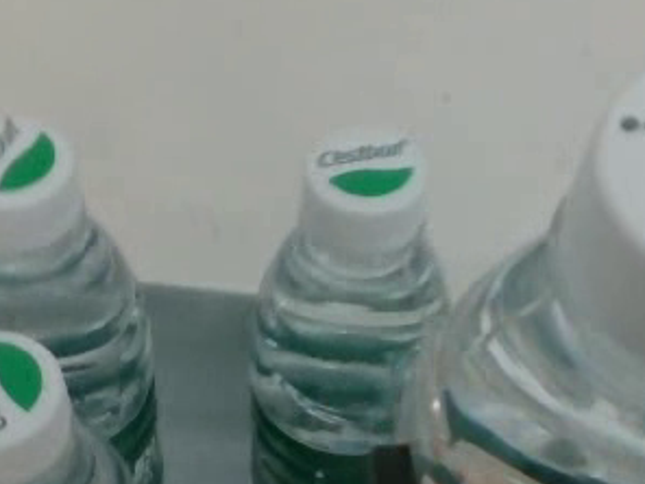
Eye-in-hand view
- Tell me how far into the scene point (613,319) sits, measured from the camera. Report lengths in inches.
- 5.5in
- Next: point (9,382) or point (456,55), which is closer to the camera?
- Point (9,382)
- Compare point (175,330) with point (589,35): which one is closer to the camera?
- Point (175,330)
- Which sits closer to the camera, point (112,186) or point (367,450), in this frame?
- Point (367,450)
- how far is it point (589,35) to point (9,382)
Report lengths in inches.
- 17.6in
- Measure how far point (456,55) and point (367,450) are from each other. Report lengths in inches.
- 12.3in
